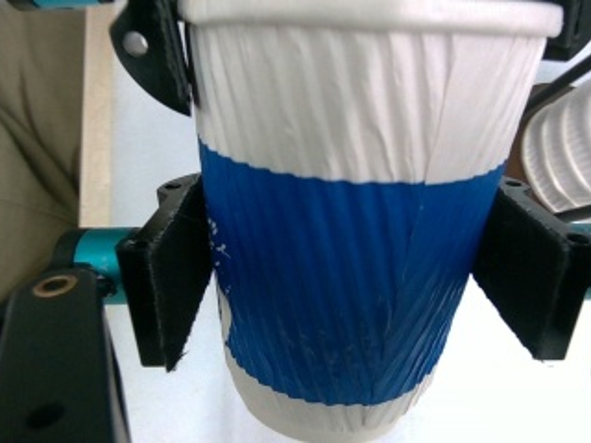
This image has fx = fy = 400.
Input: Depth check: is the spot at (497, 395) in front of the spot at (78, 303) from the camera's point of view?
A: Yes B: No
Output: B
Input: Work out which of the spot at (567, 124) and the spot at (505, 213) is closer to the camera.
A: the spot at (505, 213) B: the spot at (567, 124)
Output: A
Input: Which of these is closer to the viewer: the spot at (241, 370) or the spot at (362, 144)?
A: the spot at (241, 370) B: the spot at (362, 144)
Output: B
Input: What depth does the camera see the spot at (322, 303) at?
A: 22 millimetres B: 71 millimetres C: 48 millimetres D: 33 millimetres
Output: B
